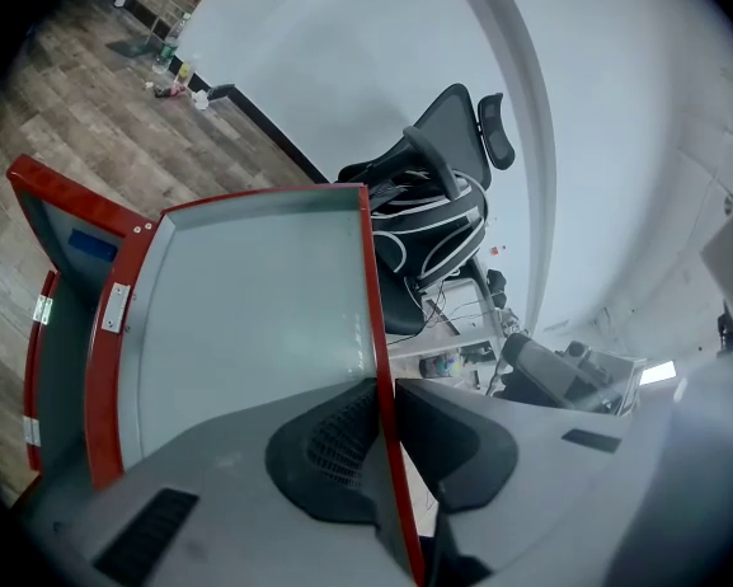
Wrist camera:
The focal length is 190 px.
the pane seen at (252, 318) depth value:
12cm
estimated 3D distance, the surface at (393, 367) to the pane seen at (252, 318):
133cm
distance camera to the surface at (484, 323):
87cm
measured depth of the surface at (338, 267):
13cm
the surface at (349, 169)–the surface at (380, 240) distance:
27cm
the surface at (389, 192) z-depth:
50cm
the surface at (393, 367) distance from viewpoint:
132cm
